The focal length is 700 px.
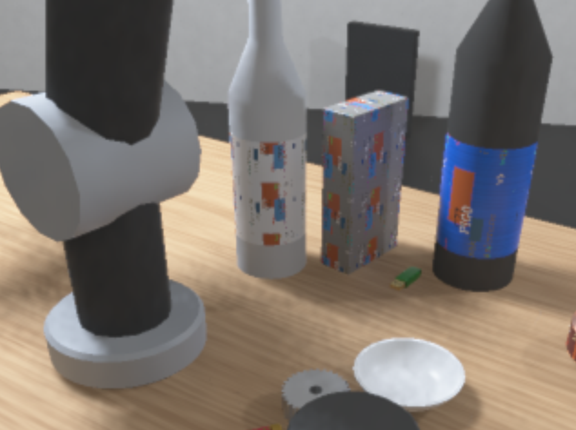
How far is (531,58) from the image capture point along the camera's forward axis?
613 mm

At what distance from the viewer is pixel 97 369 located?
0.56 meters

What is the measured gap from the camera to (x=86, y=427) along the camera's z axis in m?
0.54

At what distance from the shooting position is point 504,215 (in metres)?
0.67

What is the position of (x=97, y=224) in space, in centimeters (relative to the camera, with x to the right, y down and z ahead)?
(-13.9, 0.8, 52.5)

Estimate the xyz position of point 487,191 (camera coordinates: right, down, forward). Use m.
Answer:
(0.192, -0.023, 0.662)

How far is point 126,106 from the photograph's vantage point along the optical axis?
49.5 cm

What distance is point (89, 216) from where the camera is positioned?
1.661 feet

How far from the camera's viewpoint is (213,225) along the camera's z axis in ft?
2.81

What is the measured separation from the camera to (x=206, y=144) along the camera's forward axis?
1.12 metres
